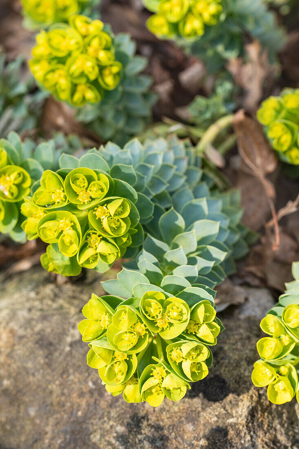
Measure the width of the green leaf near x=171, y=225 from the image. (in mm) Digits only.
12
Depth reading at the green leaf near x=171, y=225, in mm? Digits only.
246
